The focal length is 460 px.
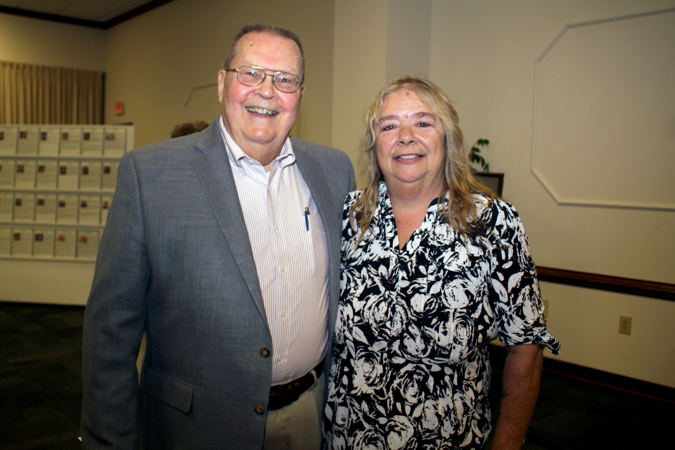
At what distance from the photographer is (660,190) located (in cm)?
322

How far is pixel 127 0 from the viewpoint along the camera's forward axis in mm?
7109

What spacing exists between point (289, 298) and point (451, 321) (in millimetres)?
488

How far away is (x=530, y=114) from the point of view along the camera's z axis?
148 inches

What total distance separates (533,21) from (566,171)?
123 cm

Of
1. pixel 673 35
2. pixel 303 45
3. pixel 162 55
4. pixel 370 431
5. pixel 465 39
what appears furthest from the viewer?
pixel 162 55

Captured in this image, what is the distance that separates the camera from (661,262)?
3.25 metres

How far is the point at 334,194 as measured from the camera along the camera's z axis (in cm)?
170

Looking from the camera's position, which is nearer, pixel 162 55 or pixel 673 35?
pixel 673 35

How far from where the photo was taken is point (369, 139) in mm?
1630

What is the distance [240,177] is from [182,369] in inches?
23.0

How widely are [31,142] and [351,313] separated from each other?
525 cm

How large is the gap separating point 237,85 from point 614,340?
3386mm

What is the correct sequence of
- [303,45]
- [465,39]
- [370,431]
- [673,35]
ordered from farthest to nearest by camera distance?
1. [303,45]
2. [465,39]
3. [673,35]
4. [370,431]

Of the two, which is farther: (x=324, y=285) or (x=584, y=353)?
(x=584, y=353)

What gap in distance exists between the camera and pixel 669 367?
10.7 feet

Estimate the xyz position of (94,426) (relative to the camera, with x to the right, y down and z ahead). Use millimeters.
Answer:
(-658, 545, 1249)

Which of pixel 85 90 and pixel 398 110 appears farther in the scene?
pixel 85 90

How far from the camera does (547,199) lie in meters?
3.73

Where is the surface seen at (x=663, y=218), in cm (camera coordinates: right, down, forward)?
(228, -5, 322)

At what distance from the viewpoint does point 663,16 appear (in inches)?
124

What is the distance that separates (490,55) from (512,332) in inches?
126

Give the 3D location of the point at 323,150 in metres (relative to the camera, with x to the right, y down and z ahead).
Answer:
(-0.05, -0.29, 1.79)
